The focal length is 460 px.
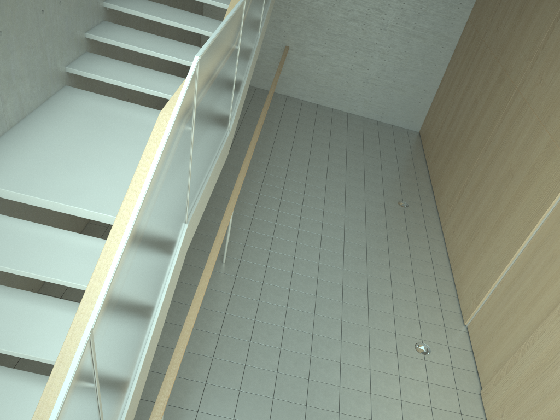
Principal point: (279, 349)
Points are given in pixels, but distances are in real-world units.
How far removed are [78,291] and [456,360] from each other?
13.7 ft

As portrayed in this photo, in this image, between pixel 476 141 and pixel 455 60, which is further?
pixel 455 60

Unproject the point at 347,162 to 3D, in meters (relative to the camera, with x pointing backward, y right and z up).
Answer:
(-8.07, 1.17, 3.25)

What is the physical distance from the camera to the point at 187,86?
2291 millimetres

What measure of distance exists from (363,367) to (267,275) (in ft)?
5.37

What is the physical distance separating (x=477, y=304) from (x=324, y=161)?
3.90m

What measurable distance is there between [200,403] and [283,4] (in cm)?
800

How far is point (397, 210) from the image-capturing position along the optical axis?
7.31 metres

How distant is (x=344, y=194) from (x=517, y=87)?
259 cm

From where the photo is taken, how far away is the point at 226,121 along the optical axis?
3.90 m

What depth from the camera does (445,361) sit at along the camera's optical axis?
17.1 ft

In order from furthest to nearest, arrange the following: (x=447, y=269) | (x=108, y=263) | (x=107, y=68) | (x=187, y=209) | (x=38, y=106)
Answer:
(x=447, y=269)
(x=107, y=68)
(x=38, y=106)
(x=187, y=209)
(x=108, y=263)

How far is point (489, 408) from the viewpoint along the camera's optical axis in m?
4.76

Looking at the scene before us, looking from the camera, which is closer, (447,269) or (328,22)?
(447,269)

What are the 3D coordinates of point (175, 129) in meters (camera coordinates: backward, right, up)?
(-2.28, -0.51, 1.07)

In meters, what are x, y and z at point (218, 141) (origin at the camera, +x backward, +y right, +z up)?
(-3.74, -0.50, 1.67)

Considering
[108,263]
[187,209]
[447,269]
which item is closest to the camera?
[108,263]

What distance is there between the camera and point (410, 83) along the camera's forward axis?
9.11 m

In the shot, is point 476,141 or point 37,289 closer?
point 37,289

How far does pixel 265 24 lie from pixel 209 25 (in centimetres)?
63

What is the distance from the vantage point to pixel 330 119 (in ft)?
30.1

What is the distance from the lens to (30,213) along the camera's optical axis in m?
4.14

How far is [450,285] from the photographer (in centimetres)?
624
